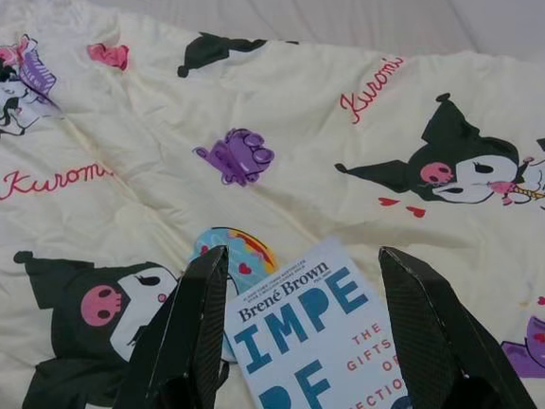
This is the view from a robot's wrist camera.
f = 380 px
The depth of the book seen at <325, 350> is 336 mm.
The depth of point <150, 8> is 799 mm.
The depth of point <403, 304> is 96 mm.
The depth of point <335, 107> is 549 mm.
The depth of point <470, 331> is 74 mm.
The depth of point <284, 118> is 534 mm.
